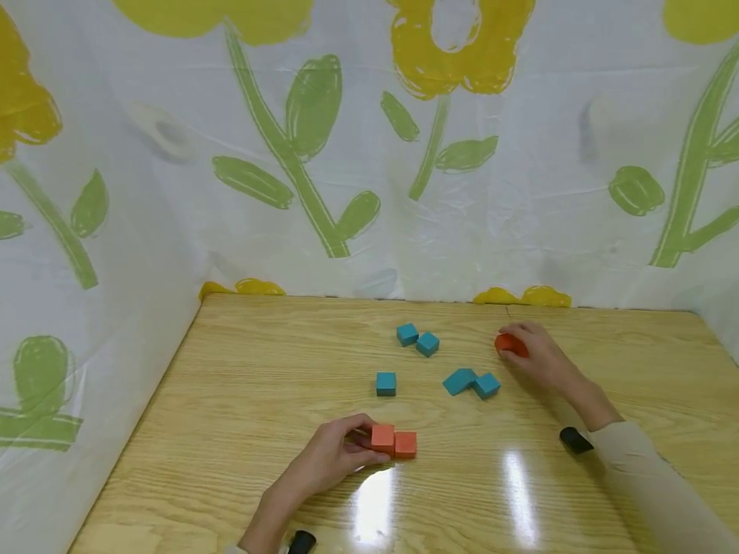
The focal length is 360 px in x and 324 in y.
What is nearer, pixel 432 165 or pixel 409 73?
pixel 409 73

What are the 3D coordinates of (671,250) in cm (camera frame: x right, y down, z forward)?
(51.3, -4.9, 57.1)

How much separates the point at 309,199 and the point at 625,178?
470 millimetres

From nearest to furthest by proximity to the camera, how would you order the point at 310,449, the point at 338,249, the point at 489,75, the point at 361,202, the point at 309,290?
the point at 489,75, the point at 310,449, the point at 361,202, the point at 338,249, the point at 309,290

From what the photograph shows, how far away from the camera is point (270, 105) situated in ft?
1.545

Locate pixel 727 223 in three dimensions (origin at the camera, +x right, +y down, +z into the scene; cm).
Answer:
(57.5, -9.6, 53.2)

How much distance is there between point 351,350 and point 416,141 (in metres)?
0.399

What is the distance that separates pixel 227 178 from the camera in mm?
565

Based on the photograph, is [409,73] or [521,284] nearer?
[409,73]

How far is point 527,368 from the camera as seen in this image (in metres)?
0.556

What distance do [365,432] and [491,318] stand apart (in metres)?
0.328

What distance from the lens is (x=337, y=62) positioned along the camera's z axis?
437mm

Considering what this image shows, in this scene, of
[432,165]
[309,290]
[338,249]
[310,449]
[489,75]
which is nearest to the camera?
[489,75]

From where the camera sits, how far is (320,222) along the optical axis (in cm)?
60.4

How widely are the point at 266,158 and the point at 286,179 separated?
0.042 metres

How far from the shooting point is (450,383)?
58.4cm

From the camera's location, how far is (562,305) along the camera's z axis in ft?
2.258

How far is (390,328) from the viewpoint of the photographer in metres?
0.674

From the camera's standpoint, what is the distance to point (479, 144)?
46.3cm

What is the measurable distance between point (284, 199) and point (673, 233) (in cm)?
63.3

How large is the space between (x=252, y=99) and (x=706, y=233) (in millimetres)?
721

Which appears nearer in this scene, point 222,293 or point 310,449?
point 310,449

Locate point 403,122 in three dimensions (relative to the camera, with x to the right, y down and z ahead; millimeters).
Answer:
(45, -225, 471)
